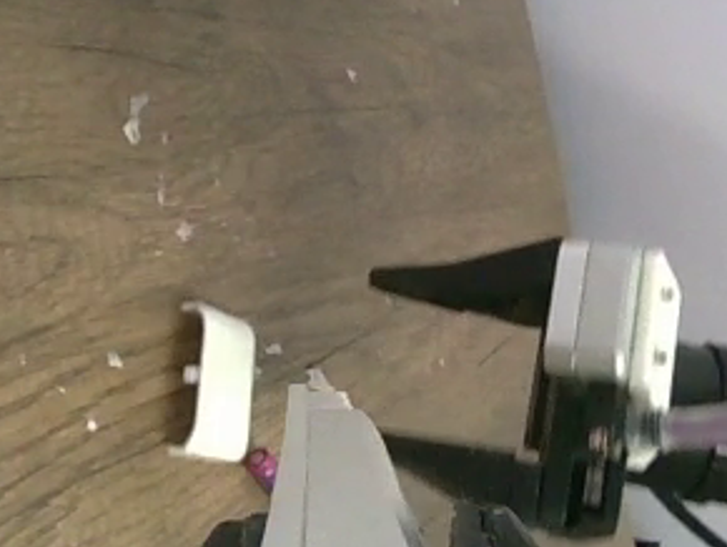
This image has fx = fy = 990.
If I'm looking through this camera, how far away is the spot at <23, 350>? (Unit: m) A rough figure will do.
About 0.30 m.
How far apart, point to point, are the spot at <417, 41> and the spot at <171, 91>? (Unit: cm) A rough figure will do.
About 24 cm.
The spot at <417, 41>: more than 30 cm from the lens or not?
Yes.
